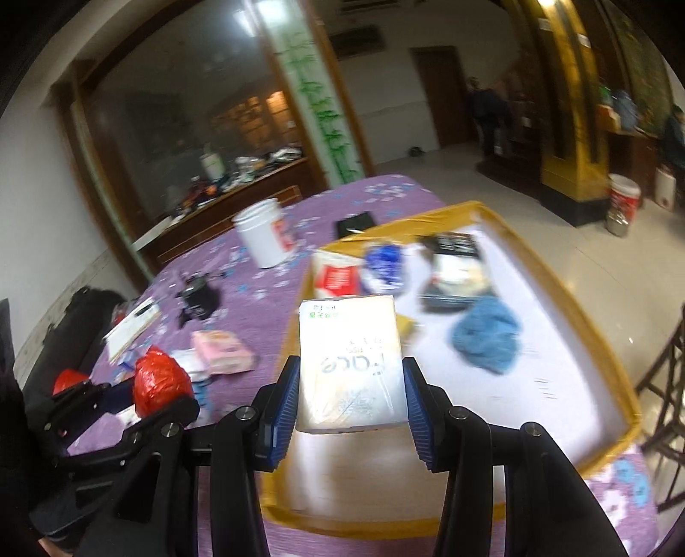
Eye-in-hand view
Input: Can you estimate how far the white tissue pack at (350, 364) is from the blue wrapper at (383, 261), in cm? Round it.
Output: approx 19 centimeters
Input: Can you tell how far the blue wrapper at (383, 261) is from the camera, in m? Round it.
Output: 0.29 meters.
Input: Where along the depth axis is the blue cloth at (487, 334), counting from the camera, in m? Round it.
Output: Maybe 0.16 meters.
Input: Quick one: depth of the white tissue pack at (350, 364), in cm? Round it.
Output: The white tissue pack at (350, 364) sits about 11 centimeters away.
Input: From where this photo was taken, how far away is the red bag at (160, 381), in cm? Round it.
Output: 10 centimeters from the camera.
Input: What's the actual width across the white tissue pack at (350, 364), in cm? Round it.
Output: Probably around 4 centimeters.
